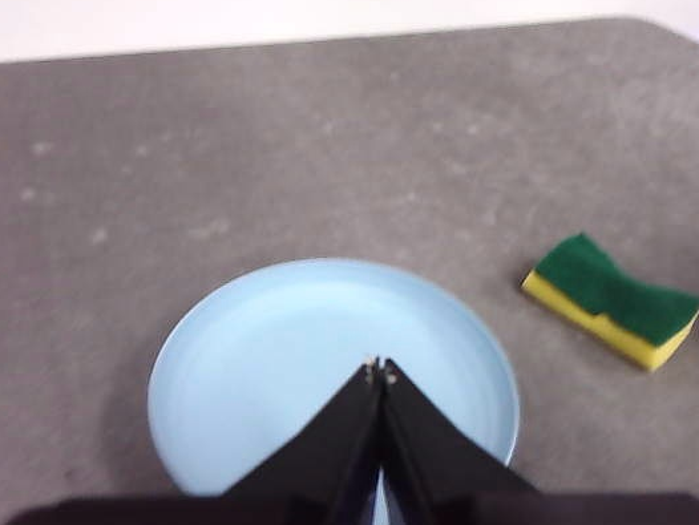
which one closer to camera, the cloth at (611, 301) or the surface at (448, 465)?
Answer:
The surface at (448, 465) sits closer.
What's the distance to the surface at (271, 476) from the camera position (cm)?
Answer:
I'd say 8.4 cm.
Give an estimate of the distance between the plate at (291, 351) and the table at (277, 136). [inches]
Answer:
approx 11.2 in
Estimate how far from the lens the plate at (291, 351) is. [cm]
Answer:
That's 37.6 cm.
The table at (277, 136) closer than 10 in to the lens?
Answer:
No.
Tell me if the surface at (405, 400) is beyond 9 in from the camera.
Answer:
No.
